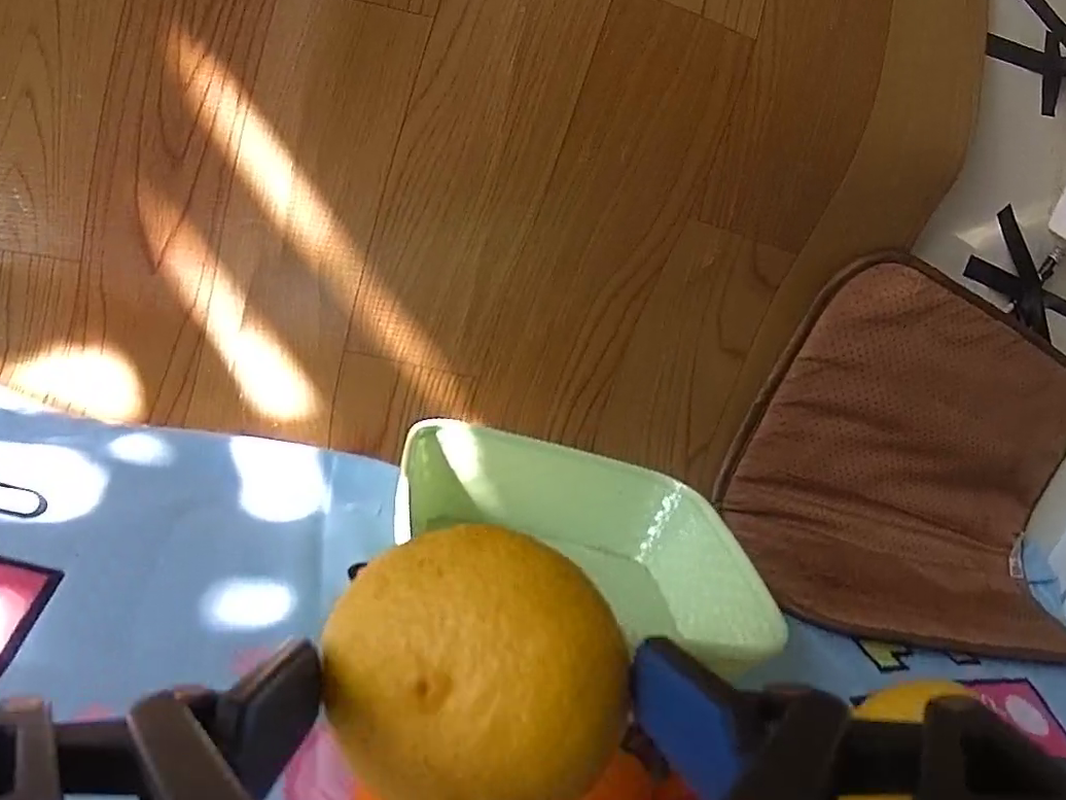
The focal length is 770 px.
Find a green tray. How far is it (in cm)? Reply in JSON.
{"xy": [644, 535], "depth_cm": 44.1}
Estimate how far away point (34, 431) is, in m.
0.368
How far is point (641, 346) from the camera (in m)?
0.505
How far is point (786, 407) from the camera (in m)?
0.522
